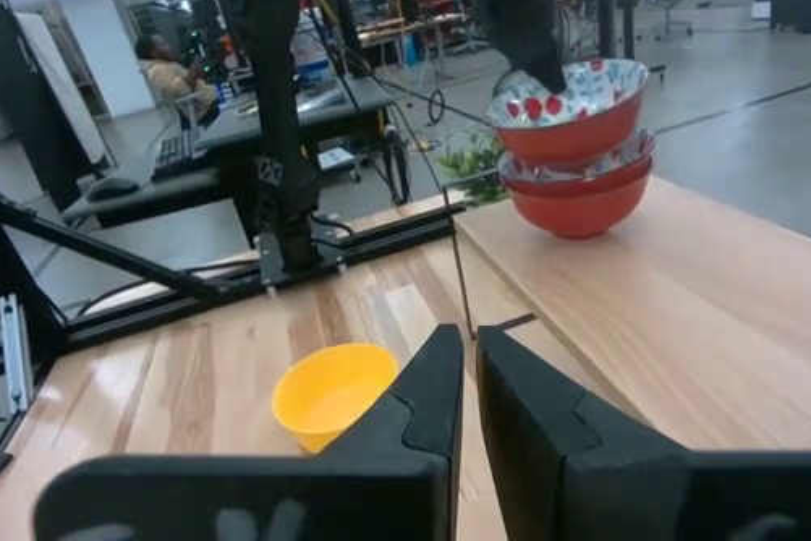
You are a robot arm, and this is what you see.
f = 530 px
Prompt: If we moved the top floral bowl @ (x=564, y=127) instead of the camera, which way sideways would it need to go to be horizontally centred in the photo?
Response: left

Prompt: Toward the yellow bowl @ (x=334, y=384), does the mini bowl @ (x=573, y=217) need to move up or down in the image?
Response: down

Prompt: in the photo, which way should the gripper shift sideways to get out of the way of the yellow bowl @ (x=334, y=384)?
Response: right

